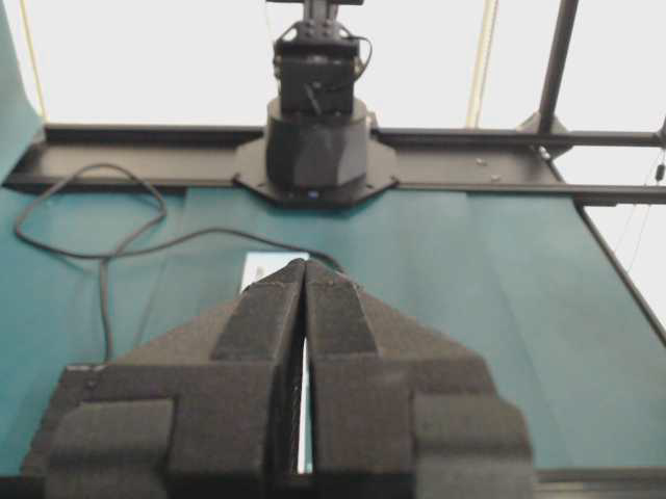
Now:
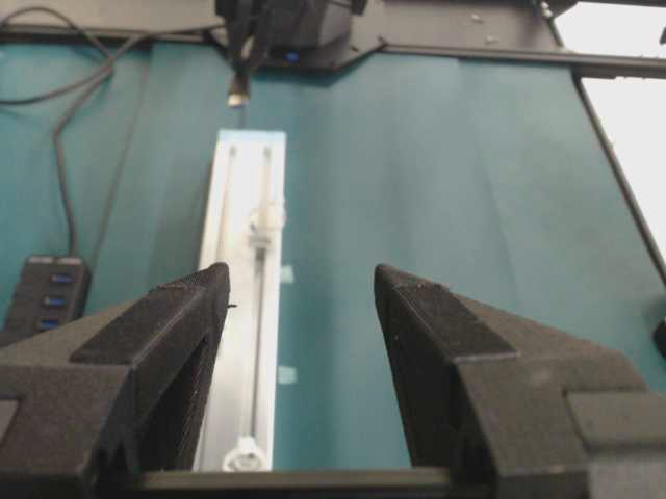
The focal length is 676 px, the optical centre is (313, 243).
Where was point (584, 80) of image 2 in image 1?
[586, 208]
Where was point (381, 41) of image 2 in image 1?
[393, 179]
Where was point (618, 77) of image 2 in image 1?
[619, 204]
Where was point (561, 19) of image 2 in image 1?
[559, 160]
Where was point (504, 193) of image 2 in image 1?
[519, 303]
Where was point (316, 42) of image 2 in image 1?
[335, 181]
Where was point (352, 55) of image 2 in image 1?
[368, 192]
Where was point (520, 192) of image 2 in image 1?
[535, 302]
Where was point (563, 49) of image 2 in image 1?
[563, 183]
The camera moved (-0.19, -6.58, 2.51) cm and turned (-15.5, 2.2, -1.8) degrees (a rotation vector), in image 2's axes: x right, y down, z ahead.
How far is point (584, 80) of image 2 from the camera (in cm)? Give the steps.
Match in image 1: (586, 208)
Lens distortion: small
Corrected for the turn = (586, 208) rotated by (15.5, -2.2, 1.8) degrees = (573, 28)
Shift in y = 28 - 80 = -52 px
Pixels from centre = 28 - 243 = -215 px
Depth = (focal length · move down - pixels from centre · move ahead) / shift = (676 · (-6.58) - (-215) · 2.51) / (-52) = (-4448.08 - (-539.65)) / (-52) = -3908.43 / (-52) = 75.2 cm
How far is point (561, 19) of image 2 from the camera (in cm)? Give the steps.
Match in image 1: (559, 160)
Lens distortion: small
Corrected for the turn = (559, 160) rotated by (15.5, -2.2, 1.8) degrees = (552, -26)
Shift in y = -26 - 19 = -45 px
Pixels from centre = -26 - 243 = -269 px
Depth = (focal length · move down - pixels from centre · move ahead) / shift = (676 · (-6.58) - (-269) · 2.51) / (-45) = (-4448.08 - (-675.19)) / (-45) = -3772.89 / (-45) = 83.8 cm
